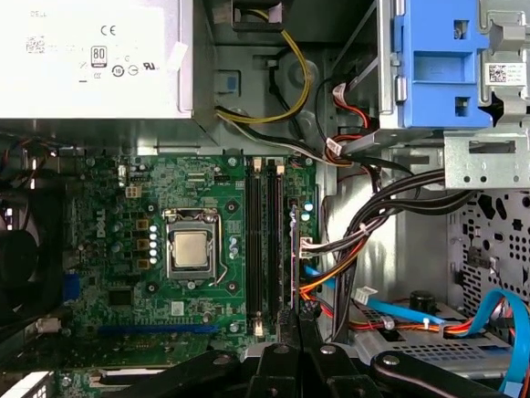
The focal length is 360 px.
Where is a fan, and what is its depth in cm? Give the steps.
Position in the image: (24, 229)
Opposite edges: (23, 189), (23, 323)
Size in the image = 323 − 189 = 134 px
True size ≈ 9.2 cm
Depth = focal length × true size ÷ size in the image = 360 × 9.2 ÷ 134 = 24.7 cm
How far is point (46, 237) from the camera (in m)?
0.275
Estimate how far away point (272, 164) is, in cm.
33.9
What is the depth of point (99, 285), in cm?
33.4
